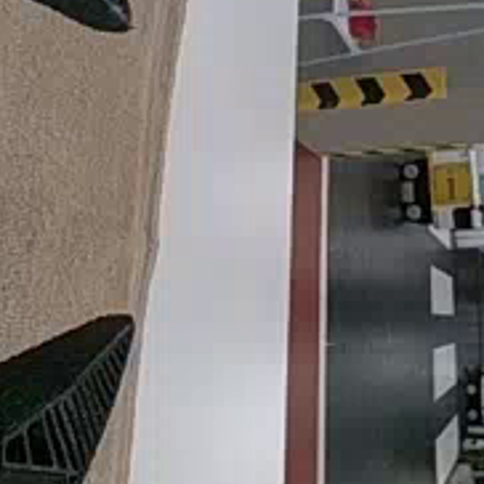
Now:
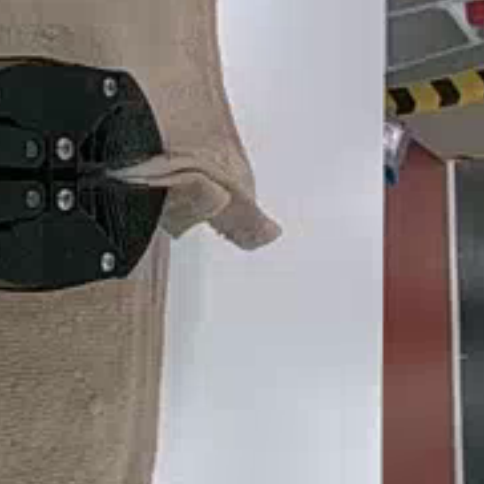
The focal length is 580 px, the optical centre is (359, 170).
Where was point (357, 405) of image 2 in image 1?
[271, 416]
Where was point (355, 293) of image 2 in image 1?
[271, 326]
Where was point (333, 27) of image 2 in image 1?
[261, 104]
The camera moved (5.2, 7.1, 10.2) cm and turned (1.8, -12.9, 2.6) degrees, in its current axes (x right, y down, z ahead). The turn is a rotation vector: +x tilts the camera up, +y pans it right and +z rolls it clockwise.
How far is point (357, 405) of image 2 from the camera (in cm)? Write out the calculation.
Same point in image 1: (271, 416)
Lens distortion: small
Without the rotation = (271, 416) rotated by (-1.8, 12.9, -2.6) degrees = (414, 437)
Disparity in x = 414 - 357 = 57 px
Pixels from centre = 414 - 359 = 55 px
Depth = (focal length * move right - pixels from centre * move ahead) / disparity = (580 * 5.2 - 55 * 10.2) / 57 = (3016 - 561) / 57 = 2455 / 57 = 43.1 cm
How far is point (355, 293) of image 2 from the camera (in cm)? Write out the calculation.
Same point in image 1: (271, 326)
Lens distortion: small
Without the rotation = (271, 326) rotated by (-1.8, 12.9, -2.6) degrees = (410, 345)
Disparity in x = 410 - 355 = 55 px
Pixels from centre = 410 - 359 = 51 px
Depth = (focal length * move right - pixels from centre * move ahead) / disparity = (580 * 5.2 - 51 * 10.2) / 55 = (3016 - 520.2) / 55 = 2495.8 / 55 = 45.4 cm
